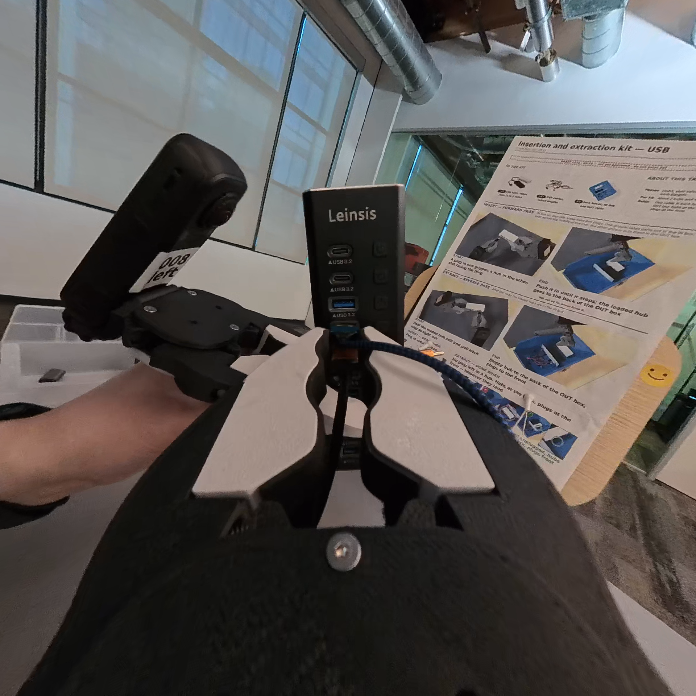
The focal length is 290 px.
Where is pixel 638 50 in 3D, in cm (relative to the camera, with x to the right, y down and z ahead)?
(192.0, -196.0, 192.7)

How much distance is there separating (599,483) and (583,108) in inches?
117.08

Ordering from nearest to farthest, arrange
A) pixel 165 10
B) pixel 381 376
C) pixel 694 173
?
pixel 381 376 < pixel 694 173 < pixel 165 10

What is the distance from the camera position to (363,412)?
6.57 inches

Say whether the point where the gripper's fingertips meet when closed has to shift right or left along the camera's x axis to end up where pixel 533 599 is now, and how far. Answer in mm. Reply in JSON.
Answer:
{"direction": "right", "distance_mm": 29}

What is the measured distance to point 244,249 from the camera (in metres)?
2.969

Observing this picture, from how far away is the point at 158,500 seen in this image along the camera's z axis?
0.203 ft

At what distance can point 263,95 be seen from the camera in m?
2.580

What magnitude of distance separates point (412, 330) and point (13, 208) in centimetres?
271.5

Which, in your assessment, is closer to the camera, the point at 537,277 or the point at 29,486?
the point at 29,486

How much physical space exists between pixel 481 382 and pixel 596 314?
0.505 ft

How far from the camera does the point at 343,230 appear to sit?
0.149 meters

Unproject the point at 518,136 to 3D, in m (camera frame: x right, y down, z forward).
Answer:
(0.267, -0.332, 0.459)

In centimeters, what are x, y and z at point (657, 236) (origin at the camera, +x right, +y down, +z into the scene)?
(35.8, -12.8, 33.8)

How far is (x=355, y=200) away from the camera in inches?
5.64

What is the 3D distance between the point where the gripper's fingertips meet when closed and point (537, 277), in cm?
37.6

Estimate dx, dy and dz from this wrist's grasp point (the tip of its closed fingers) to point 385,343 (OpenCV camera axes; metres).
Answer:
(0.015, 0.006, -0.034)

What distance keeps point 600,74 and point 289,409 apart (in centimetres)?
330.1

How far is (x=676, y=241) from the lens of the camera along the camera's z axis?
1.071 feet

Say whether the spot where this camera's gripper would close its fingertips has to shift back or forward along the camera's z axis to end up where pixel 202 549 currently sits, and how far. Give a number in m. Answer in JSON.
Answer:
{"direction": "back", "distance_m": 0.094}

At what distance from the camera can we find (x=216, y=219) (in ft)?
0.489

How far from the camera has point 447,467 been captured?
0.223 ft

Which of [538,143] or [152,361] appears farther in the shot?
[538,143]

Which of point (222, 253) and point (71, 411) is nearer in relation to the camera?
point (71, 411)

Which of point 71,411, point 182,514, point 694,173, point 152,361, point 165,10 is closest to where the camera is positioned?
point 182,514

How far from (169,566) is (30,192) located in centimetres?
286.6

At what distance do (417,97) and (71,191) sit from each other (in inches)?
120.61
